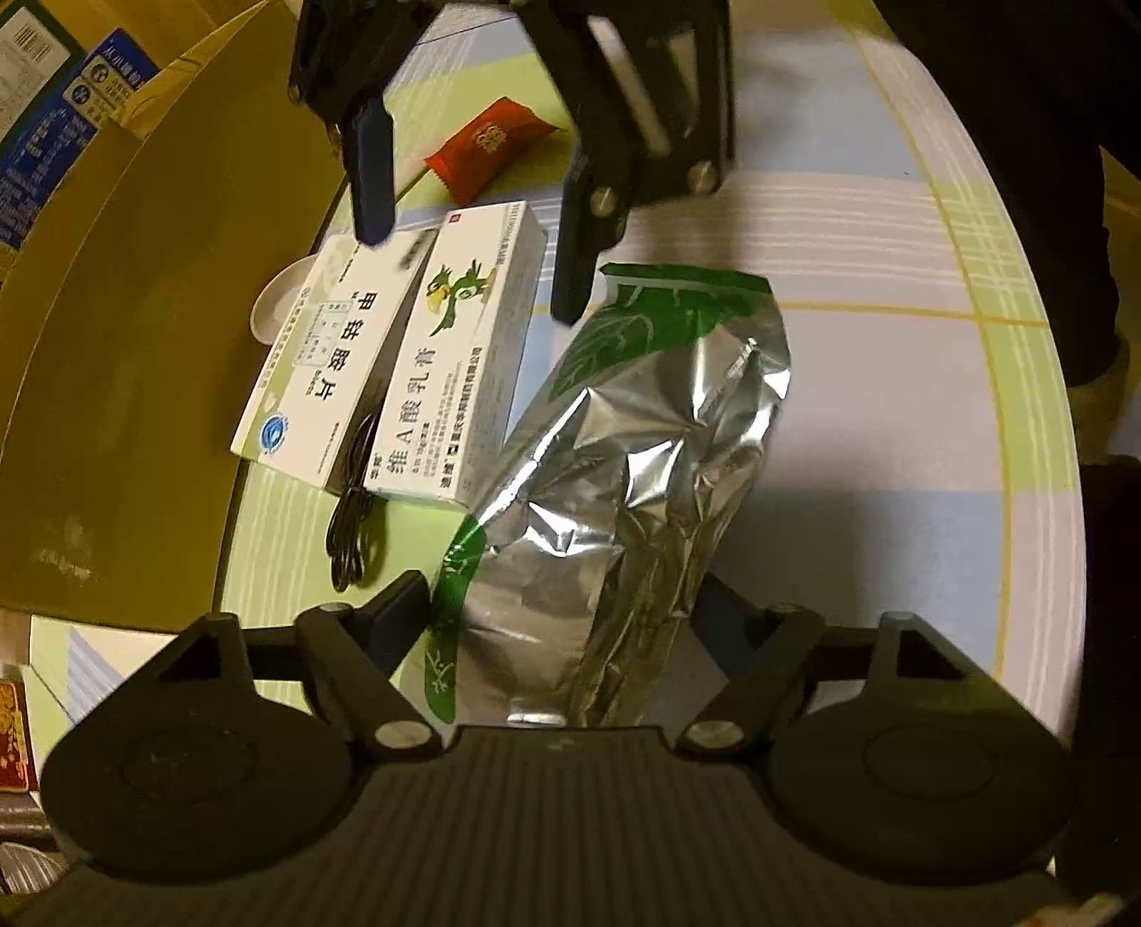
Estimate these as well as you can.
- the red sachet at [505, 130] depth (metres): 0.234
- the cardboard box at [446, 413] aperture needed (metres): 0.046
